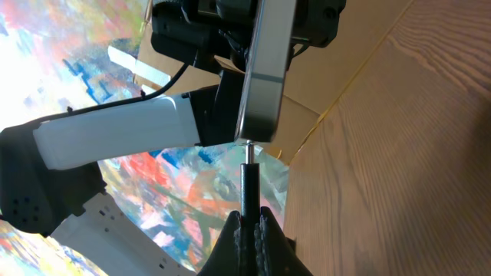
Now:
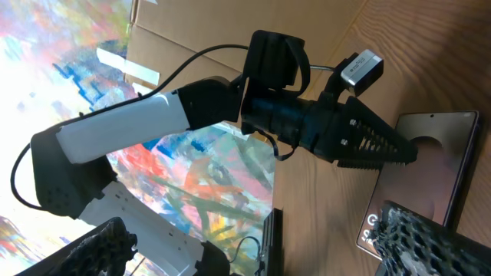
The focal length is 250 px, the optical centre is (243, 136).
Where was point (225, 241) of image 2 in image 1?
hidden
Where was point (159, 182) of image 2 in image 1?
[162, 191]
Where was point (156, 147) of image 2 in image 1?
[160, 154]
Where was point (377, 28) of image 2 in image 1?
[422, 38]
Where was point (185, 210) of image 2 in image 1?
[186, 224]
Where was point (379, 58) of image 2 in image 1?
moved
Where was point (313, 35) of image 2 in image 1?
[341, 45]
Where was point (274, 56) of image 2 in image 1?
moved
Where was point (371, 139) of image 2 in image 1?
moved
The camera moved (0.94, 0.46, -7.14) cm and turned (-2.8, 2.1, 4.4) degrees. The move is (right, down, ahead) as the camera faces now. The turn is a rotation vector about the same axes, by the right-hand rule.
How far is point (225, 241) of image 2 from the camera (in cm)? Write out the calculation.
Same point in image 1: hidden, so can't triangulate
Depth ~ 131.3 cm
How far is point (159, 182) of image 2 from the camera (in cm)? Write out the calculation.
Same point in image 1: (162, 191)
Lens distortion: small
With the camera's turn undone = (162, 191) rotated by (2.8, -2.1, -4.4) degrees = (157, 185)
Disparity in y = 185 - 182 = 3 px, too small to triangulate
Depth ~ 115.7 cm
